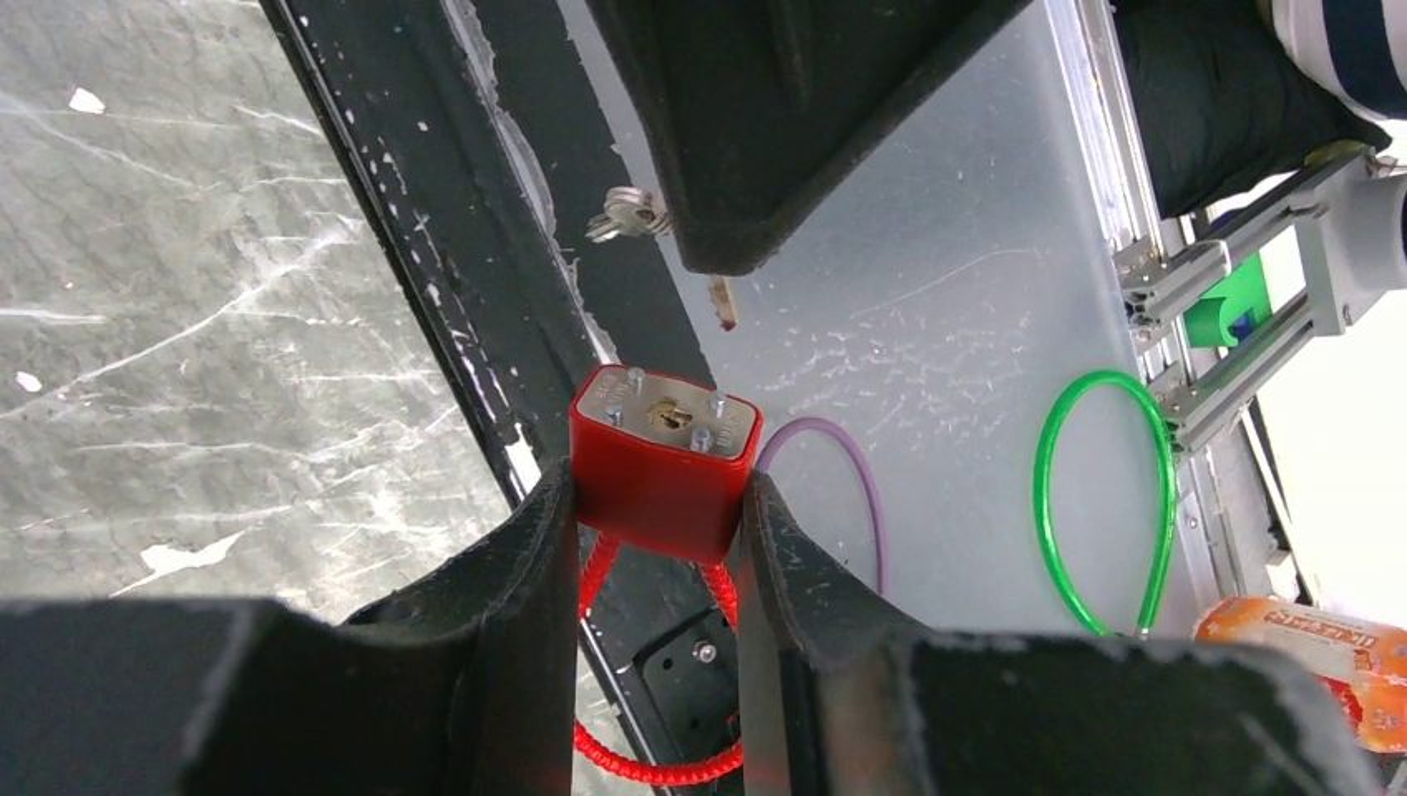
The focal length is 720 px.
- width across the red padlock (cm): 3
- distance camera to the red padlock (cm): 12
